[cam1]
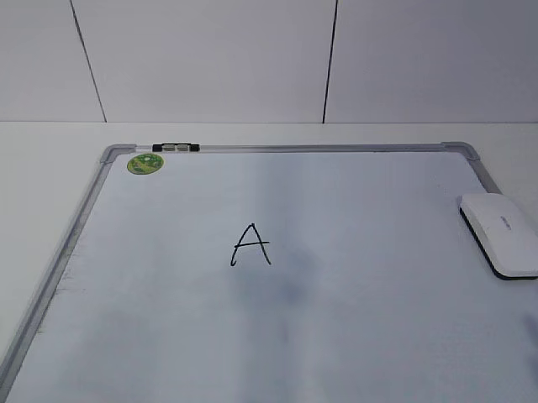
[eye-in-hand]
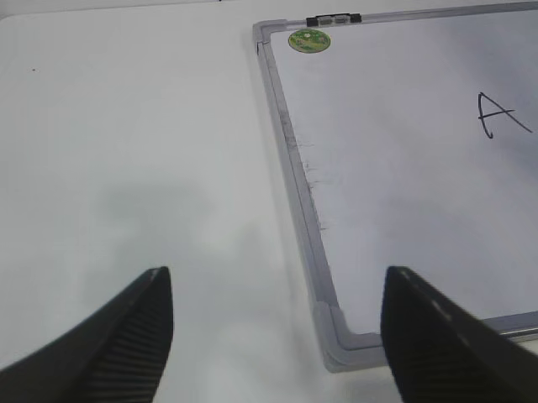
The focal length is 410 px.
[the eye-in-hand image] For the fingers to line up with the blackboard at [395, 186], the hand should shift 11.5 centimeters right.
